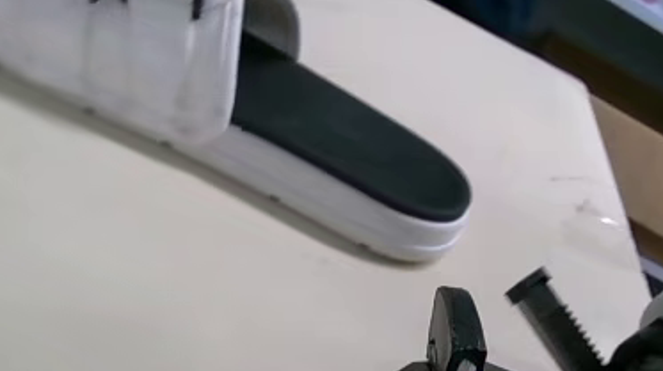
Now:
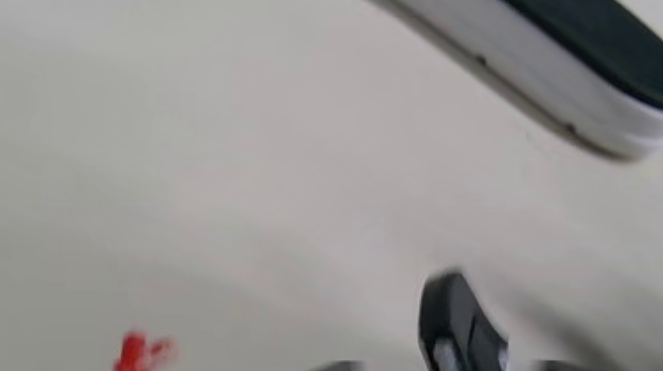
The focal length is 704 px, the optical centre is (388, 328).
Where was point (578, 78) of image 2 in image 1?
[361, 206]
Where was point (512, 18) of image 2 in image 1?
[293, 162]
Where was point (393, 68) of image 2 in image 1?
[188, 225]
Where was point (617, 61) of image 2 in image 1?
[395, 183]
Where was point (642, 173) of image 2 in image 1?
[437, 273]
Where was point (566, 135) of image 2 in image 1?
[360, 253]
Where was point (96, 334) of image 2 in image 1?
out of view
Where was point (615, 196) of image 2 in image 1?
[412, 303]
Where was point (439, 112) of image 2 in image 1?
[236, 260]
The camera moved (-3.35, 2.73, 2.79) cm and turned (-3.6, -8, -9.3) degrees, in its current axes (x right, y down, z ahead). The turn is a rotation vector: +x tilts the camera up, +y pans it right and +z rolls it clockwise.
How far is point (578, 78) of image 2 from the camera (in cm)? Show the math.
Match in image 1: (361, 206)
Lens distortion: small
With the camera's turn undone = (361, 206) rotated by (3.6, 8, 9.3) degrees = (484, 164)
Shift in x = 484 - 578 = -94 px
Pixels from centre = 484 - 388 = 96 px
Depth = (focal length * move right - pixels from centre * move ahead) / shift = (704 * (-3.35) - 96 * 2.79) / (-94) = (-2358.4 - 267.84) / (-94) = -2626.24 / (-94) = 27.9 cm
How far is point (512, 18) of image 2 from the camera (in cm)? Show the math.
Match in image 1: (293, 162)
Lens distortion: small
With the camera's turn undone = (293, 162) rotated by (3.6, 8, 9.3) degrees = (423, 110)
Shift in y = 110 - 18 = 92 px
Pixels from centre = 110 - 328 = -218 px
Depth = (focal length * move down - pixels from centre * move ahead) / shift = (704 * 2.73 - (-218) * 2.79) / 92 = (1921.92 - (-608.22)) / 92 = 2530.14 / 92 = 27.5 cm
